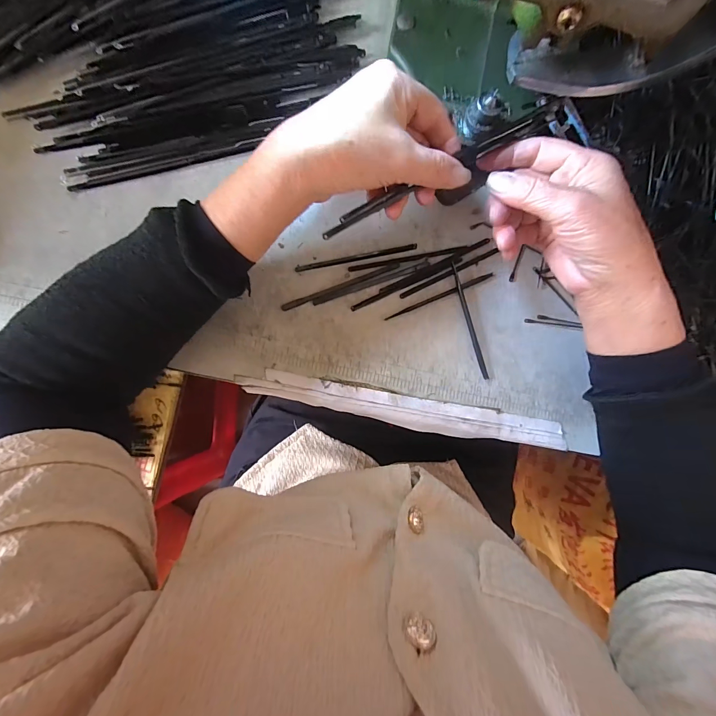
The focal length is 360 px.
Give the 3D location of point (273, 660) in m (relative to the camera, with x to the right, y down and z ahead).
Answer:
(-0.038, 0.136, 0.161)

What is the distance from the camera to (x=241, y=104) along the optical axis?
0.921ft

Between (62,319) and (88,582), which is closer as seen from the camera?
(88,582)

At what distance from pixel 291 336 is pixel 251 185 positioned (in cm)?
11.8

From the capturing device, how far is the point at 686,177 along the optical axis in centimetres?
27.5

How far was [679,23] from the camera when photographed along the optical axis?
0.478 feet

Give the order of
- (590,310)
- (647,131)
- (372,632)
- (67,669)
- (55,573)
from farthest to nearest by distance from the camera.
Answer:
(647,131)
(590,310)
(372,632)
(55,573)
(67,669)

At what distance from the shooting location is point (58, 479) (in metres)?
0.165

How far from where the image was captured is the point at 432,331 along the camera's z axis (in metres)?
0.290

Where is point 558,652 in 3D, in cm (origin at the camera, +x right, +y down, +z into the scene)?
(10.2, 14.9, 18.1)

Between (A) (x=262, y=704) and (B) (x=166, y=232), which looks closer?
(A) (x=262, y=704)

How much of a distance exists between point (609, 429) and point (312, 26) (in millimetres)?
395

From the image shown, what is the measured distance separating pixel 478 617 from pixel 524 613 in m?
0.027

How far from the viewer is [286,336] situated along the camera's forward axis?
0.283 m

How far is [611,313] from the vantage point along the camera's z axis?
0.784 ft

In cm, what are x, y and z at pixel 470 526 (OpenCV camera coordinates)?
(8.5, 12.6, 26.8)

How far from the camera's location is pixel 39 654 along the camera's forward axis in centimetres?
11.9

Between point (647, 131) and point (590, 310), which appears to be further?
point (647, 131)

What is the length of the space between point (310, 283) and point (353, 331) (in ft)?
0.168

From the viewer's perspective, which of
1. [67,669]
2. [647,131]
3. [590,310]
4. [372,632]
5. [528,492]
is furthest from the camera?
[528,492]

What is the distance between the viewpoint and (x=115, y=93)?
26.6cm

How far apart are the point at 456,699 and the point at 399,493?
0.117m

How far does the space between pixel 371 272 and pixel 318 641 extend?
0.786 ft
